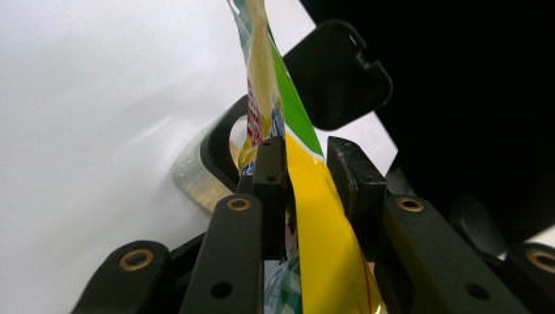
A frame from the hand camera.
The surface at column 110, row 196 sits 22 cm from the camera.
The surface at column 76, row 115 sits 22 cm from the camera.
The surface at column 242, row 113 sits 21 cm from the camera.
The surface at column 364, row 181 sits 8 cm from the camera.
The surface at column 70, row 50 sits 22 cm from the camera.
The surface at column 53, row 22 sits 22 cm from the camera.
